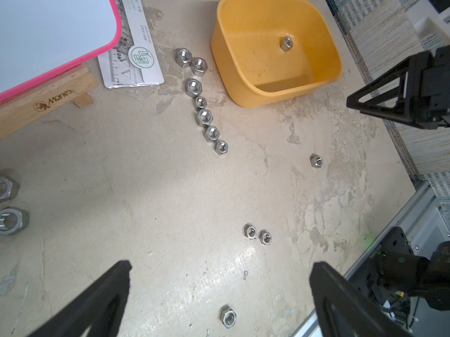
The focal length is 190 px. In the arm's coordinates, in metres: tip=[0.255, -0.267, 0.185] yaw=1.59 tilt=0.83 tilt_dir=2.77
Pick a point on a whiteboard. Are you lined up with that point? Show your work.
Whiteboard: at (23, 38)
Spot straight below the gripper: (175, 241)
Offset right in the image ~ -0.148 m
Offset up in the image ~ 0.162 m
Image right, in the arm's axes = (cos(yaw), sin(yaw)) = (cos(1.59), sin(1.59)) = (-0.019, 1.000)
Image up, in the arm's axes = (-sin(yaw), cos(yaw)) = (-1.000, -0.019)
Move = offset right * image right + offset up * image up = -0.148 * (-0.019, 1.000) + 0.162 * (-1.000, -0.019) = (-0.159, -0.151) m
Target = tip + move = (0.255, -0.267) + (-0.159, -0.151) = (0.096, -0.418) m
Length of the move = sqrt((-0.159)**2 + (-0.151)**2) = 0.219 m
Lined up (within 0.02 m)? 0.219 >= 0.02, so no
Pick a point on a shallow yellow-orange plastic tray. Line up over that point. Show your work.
Shallow yellow-orange plastic tray: at (267, 75)
Spot straight below the gripper: (175, 241)
Offset right in the image ~ 0.149 m
Offset up in the image ~ 0.272 m
Image right, in the arm's axes = (cos(yaw), sin(yaw)) = (cos(1.59), sin(1.59)) = (-0.019, 1.000)
Image up, in the arm's axes = (-sin(yaw), cos(yaw)) = (-1.000, -0.019)
Move = offset right * image right + offset up * image up = 0.149 * (-0.019, 1.000) + 0.272 * (-1.000, -0.019) = (-0.275, 0.144) m
Target = tip + move = (0.255, -0.267) + (-0.275, 0.144) = (-0.020, -0.123) m
Length of the move = sqrt((-0.275)**2 + 0.144**2) = 0.310 m
Lined up before the move (within 0.02 m)? 0.310 >= 0.02, so no
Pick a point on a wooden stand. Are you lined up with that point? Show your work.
Wooden stand: at (15, 113)
Spot straight below the gripper: (175, 241)
Offset right in the image ~ -0.153 m
Offset up in the image ~ 0.110 m
Image right, in the arm's axes = (cos(yaw), sin(yaw)) = (cos(1.59), sin(1.59)) = (-0.019, 1.000)
Image up, in the arm's axes = (-sin(yaw), cos(yaw)) = (-1.000, -0.019)
Move = offset right * image right + offset up * image up = -0.153 * (-0.019, 1.000) + 0.110 * (-1.000, -0.019) = (-0.107, -0.155) m
Target = tip + move = (0.255, -0.267) + (-0.107, -0.155) = (0.148, -0.422) m
Length of the move = sqrt((-0.107)**2 + (-0.155)**2) = 0.188 m
Lined up (within 0.02 m)? 0.188 >= 0.02, so no
